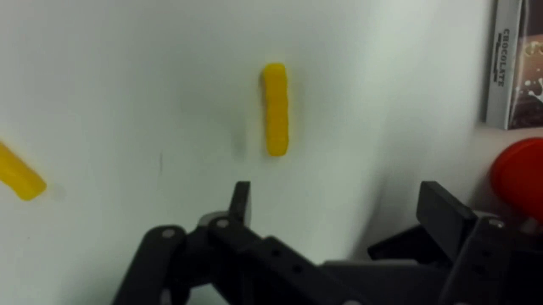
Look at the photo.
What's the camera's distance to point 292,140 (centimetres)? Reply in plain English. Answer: Maybe 18.6 cm.
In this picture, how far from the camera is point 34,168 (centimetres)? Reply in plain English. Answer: I'd estimate 19.7 cm.
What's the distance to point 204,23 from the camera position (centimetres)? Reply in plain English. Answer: It's about 16.5 cm away.
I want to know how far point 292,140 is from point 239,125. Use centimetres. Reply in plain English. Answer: They're about 3.3 cm apart.
